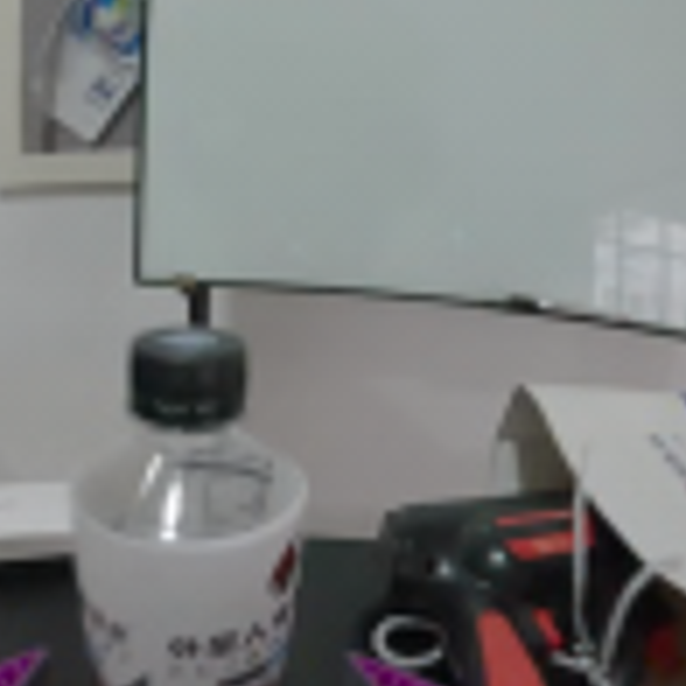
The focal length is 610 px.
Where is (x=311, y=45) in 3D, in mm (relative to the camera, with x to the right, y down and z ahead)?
(-17, -320, 603)

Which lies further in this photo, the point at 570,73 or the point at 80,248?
the point at 80,248

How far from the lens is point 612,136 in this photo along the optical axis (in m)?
0.652

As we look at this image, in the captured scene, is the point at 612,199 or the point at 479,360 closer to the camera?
the point at 612,199

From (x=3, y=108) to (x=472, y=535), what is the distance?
1050 millimetres

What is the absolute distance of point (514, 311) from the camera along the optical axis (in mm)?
644

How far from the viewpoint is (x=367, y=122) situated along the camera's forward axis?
24.56 inches

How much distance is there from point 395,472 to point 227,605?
1102mm

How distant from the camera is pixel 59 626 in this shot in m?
0.278

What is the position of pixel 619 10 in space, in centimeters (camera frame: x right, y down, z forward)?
(38.1, -43.0, 62.6)

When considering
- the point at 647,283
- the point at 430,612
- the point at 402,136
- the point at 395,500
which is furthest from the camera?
the point at 395,500

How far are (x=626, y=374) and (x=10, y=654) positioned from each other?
4.060 ft

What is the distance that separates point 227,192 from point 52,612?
1.498ft

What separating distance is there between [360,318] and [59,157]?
2.012ft

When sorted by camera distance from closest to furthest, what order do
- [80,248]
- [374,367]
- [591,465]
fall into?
[591,465] → [80,248] → [374,367]

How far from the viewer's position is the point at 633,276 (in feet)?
2.239

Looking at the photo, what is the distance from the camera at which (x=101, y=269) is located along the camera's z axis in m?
1.052

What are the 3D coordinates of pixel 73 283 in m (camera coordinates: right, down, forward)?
(-0.489, -0.121, 1.053)

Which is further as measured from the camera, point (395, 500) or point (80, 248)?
point (395, 500)

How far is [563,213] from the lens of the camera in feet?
2.171

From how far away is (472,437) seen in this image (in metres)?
1.217

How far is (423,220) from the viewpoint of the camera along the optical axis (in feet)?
2.125

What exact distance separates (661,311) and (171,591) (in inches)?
28.48
